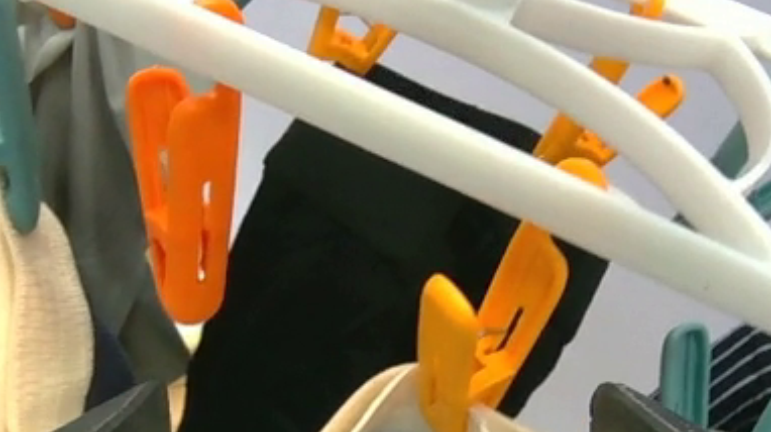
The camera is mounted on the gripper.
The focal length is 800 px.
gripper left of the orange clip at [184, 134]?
no
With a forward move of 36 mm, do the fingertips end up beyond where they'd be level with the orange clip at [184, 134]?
no
